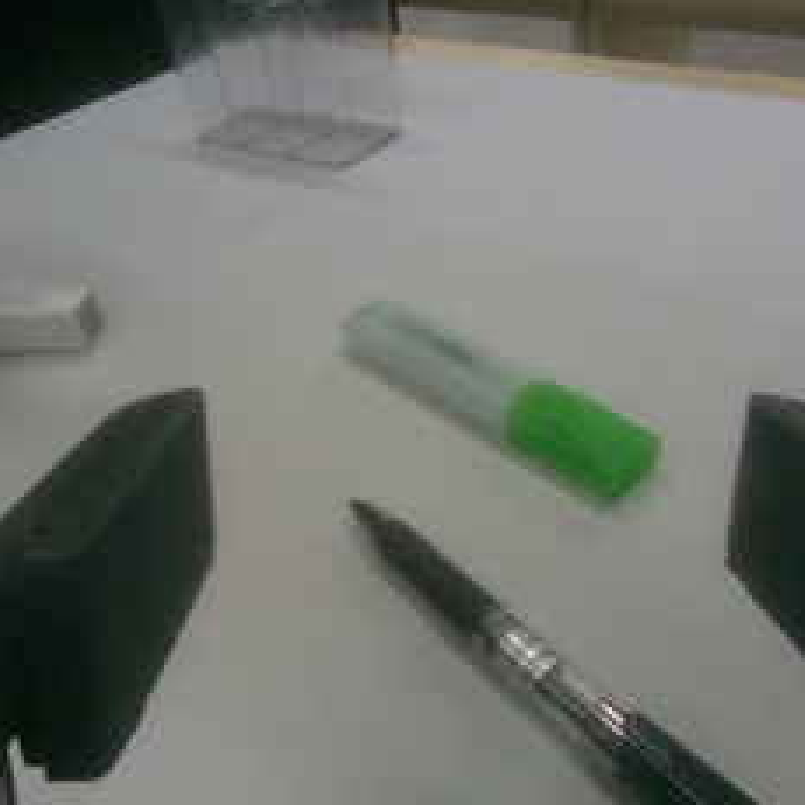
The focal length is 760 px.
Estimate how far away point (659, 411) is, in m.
0.242
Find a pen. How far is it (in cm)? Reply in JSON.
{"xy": [663, 771], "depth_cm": 14.8}
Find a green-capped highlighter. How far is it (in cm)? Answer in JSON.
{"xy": [547, 421], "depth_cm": 22.4}
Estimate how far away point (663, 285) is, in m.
0.295
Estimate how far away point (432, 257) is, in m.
0.332
